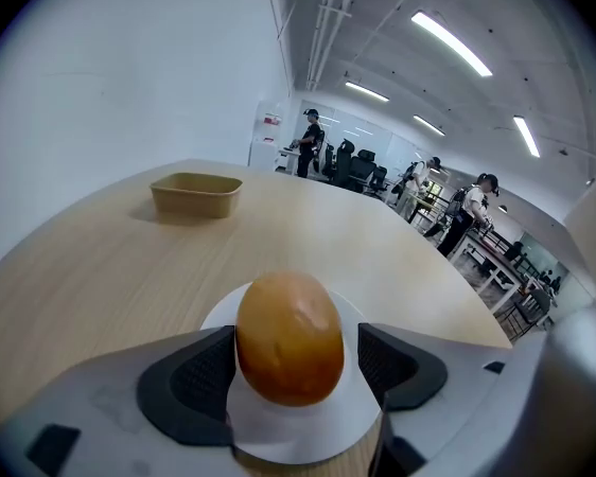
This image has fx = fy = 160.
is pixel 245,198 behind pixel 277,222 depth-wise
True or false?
true

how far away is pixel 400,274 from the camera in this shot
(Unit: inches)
9.6 inches

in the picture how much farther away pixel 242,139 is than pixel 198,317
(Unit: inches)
45.9 inches

